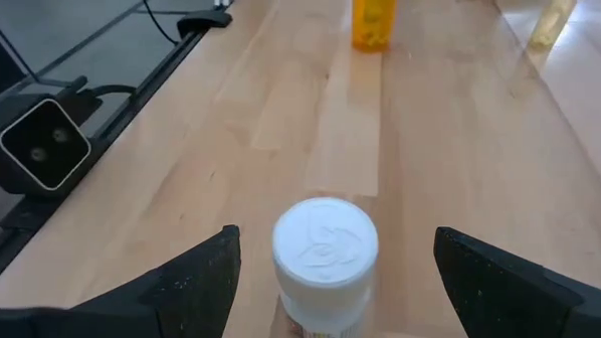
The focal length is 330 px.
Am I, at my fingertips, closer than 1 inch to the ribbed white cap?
Yes
